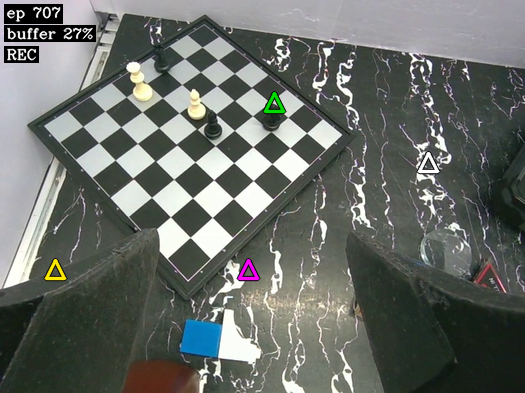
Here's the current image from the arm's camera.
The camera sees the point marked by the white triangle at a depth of 0.47 meters.
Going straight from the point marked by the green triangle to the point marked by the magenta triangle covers 0.24 meters.
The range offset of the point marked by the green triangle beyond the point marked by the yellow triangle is 0.09 meters.
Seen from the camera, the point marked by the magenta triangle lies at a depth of 0.39 meters.
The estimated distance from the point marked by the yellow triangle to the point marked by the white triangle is 0.52 meters.
